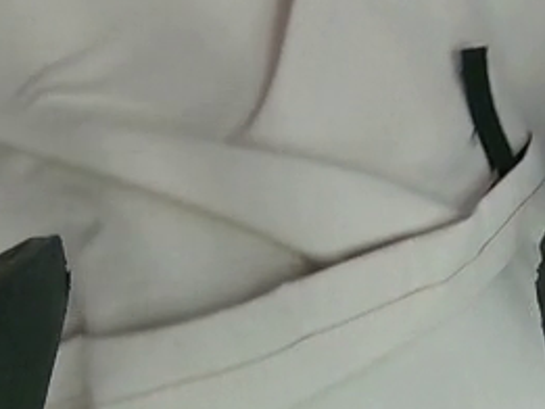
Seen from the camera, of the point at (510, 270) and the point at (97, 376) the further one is the point at (510, 270).
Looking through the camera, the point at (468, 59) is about 30.9 cm away.
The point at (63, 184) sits 23.1 cm from the camera.
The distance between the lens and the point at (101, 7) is 24.1 cm.
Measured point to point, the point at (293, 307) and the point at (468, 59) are 12.3 cm apart.
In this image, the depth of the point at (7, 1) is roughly 23.4 cm.
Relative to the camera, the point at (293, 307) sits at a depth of 25.6 cm.
